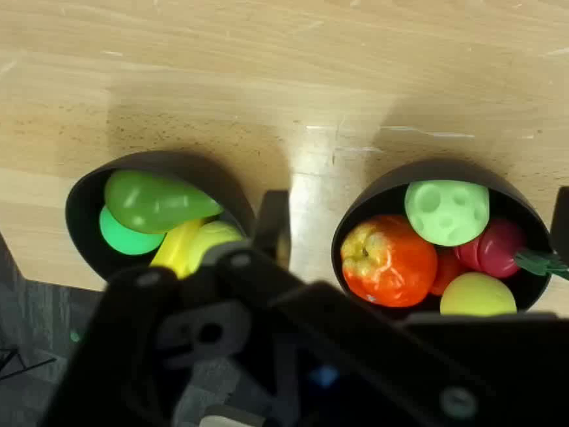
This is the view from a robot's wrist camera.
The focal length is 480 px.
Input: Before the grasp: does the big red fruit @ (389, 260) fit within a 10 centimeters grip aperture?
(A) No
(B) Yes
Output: (B) Yes
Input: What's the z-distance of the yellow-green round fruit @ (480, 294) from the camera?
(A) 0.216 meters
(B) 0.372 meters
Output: (B) 0.372 meters
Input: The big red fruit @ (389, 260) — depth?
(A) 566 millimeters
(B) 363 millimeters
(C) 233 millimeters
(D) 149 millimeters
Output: (B) 363 millimeters
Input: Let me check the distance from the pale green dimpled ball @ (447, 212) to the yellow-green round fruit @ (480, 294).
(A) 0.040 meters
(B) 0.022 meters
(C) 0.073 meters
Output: (C) 0.073 meters
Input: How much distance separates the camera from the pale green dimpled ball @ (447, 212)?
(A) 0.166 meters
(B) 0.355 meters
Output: (B) 0.355 meters
